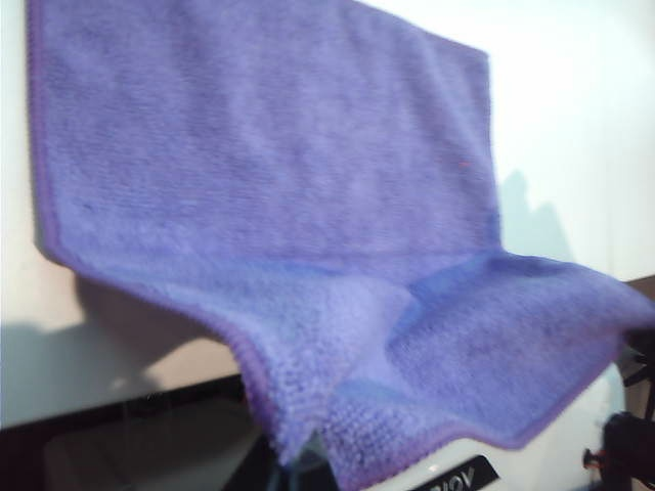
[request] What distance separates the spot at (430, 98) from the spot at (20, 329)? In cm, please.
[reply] 25.0 cm
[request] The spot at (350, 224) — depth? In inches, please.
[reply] 10.1 in
